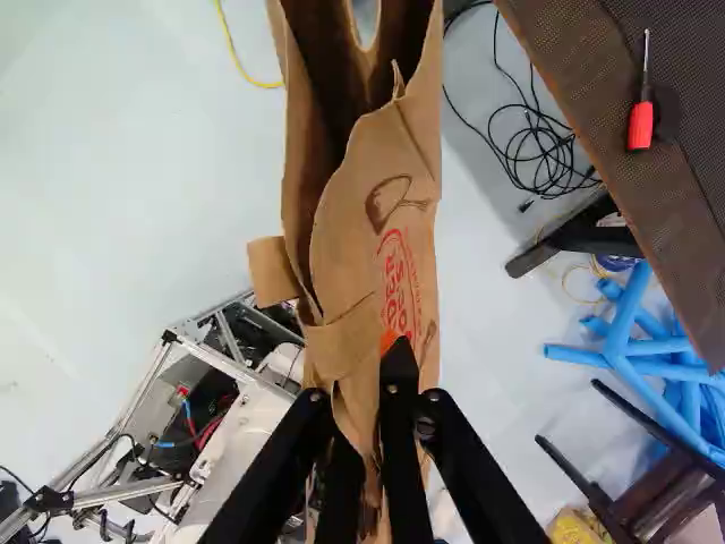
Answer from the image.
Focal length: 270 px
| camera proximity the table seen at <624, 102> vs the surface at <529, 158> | table seen at <624, 102> |
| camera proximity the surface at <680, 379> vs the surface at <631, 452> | surface at <680, 379> |
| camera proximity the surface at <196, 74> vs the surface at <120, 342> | surface at <196, 74> |
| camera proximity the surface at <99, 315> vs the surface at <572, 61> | surface at <572, 61> |
